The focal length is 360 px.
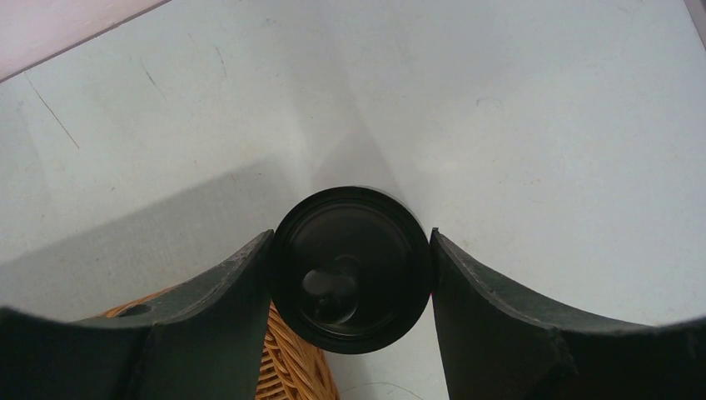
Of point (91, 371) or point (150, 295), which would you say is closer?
point (91, 371)

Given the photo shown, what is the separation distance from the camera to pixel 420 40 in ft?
0.773

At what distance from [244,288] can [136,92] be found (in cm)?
23.4

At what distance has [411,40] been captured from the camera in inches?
9.31

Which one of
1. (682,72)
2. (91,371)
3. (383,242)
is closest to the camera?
(91,371)

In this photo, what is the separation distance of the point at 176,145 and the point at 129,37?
0.295 feet

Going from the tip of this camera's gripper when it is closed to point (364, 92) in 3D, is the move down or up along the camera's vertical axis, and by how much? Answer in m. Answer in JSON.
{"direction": "up", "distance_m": 0.089}

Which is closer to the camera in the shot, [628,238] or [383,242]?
[383,242]

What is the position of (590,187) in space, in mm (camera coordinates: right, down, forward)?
(146, -8, 222)

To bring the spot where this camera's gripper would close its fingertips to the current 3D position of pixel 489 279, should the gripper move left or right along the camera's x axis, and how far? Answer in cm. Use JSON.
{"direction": "right", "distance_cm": 3.7}

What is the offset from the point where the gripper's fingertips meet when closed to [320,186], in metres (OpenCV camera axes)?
(-0.023, -0.026, 0.094)

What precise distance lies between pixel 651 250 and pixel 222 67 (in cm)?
30.4

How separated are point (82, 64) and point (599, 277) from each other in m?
0.391

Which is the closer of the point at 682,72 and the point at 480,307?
the point at 480,307

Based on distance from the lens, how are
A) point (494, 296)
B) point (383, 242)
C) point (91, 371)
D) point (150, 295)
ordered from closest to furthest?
point (91, 371) → point (494, 296) → point (383, 242) → point (150, 295)

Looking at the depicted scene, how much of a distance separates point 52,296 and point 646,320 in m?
0.412

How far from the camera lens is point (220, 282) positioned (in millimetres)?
91

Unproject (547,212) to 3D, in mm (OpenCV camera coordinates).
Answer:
(121, 8, 225)

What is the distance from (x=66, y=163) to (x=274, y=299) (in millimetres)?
243

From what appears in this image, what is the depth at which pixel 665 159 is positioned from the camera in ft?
0.709

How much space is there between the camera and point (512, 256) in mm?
228

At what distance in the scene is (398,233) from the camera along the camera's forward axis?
12.9cm

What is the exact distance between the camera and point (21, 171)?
27.5 cm

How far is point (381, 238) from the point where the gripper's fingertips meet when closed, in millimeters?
24

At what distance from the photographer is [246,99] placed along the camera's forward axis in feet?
0.824

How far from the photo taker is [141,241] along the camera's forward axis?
26.1 cm

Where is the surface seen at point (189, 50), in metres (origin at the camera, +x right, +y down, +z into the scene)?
(-0.120, -0.108, 0.257)
